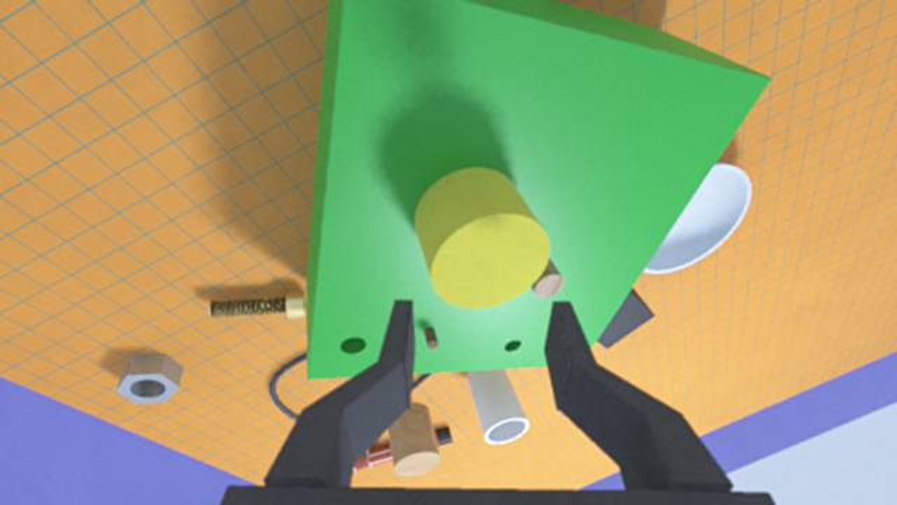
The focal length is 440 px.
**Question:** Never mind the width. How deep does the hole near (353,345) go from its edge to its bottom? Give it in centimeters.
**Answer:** 0.9

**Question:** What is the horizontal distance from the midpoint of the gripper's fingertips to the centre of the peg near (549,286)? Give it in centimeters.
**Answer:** 5.7

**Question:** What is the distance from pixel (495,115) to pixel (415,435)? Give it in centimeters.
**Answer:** 32.0

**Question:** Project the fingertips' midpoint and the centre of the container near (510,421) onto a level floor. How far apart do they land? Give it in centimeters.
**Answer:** 24.8

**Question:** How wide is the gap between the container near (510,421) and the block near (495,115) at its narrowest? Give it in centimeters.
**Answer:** 9.2

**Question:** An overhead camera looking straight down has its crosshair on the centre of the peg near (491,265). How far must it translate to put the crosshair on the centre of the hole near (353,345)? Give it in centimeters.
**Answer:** 9.4

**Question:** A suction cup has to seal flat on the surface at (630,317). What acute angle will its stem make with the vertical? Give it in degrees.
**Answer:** 0

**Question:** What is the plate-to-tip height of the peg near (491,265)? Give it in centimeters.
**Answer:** 3.3

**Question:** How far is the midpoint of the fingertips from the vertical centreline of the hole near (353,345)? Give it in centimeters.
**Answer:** 8.5

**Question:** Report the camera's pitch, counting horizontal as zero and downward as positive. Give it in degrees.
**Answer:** 48

